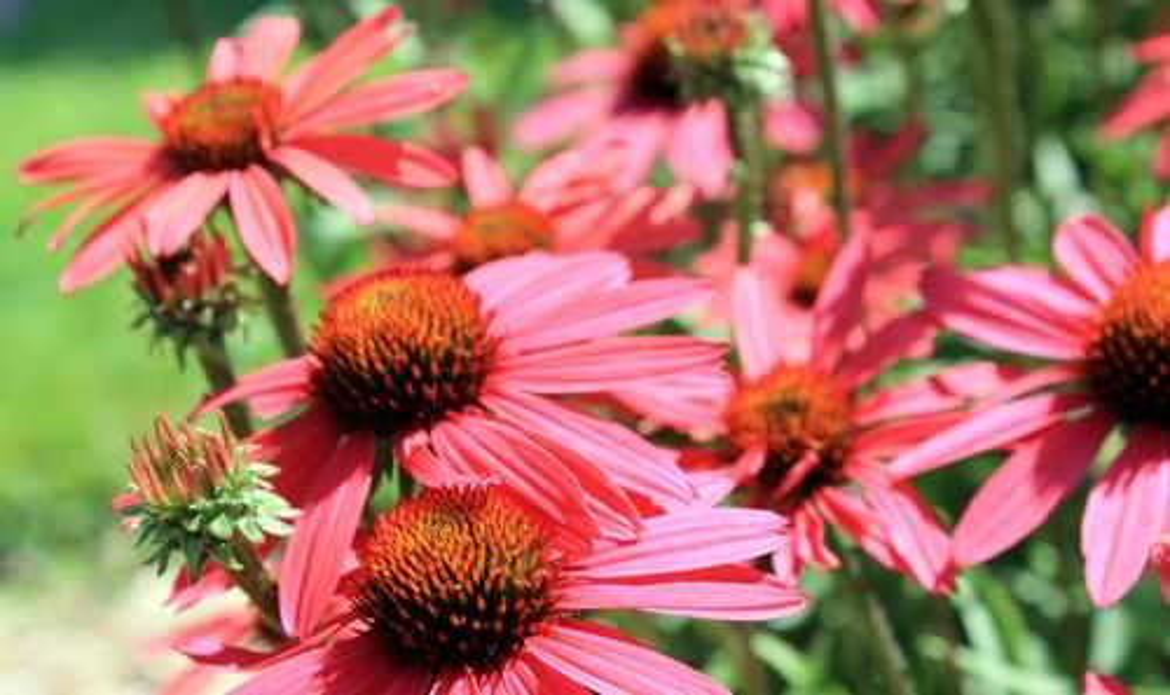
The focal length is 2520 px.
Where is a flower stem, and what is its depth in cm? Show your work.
Pixel: (747, 174)
Endpoints: (745, 101), (747, 260)
Apparent span = √((747 - 745)² + (260 - 101)²) = 159 px
Real span ≈ 3.7 cm
Distance = focal length · real span / apparent span = 2520 · 3.7 / 159 = 58.6 cm
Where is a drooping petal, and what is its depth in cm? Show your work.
Pixel: (326, 532)
Endpoints: (288, 632), (361, 434)
Apparent span = √((361 - 288)² + (632 - 434)²) = 211 px
Real span ≈ 3.6 cm
Distance = focal length · real span / apparent span = 2520 · 3.6 / 211 = 43.0 cm
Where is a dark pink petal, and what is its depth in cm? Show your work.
Pixel: (691, 595)
Endpoints: (560, 595), (806, 597)
Apparent span = √((806 - 560)² + (597 - 595)²) = 246 px
Real span ≈ 4.0 cm
Distance = focal length · real span / apparent span = 2520 · 4.0 / 246 = 41.0 cm
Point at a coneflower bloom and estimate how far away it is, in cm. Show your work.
Pixel: (471, 398)
Endpoints: (265, 459), (719, 347)
Apparent span = √((719 - 265)² + (459 - 347)²) = 468 px
Real span ≈ 8.5 cm
Distance = focal length · real span / apparent span = 2520 · 8.5 / 468 = 45.8 cm
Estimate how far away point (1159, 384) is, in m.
0.468
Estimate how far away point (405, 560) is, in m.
0.417
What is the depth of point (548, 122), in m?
0.719
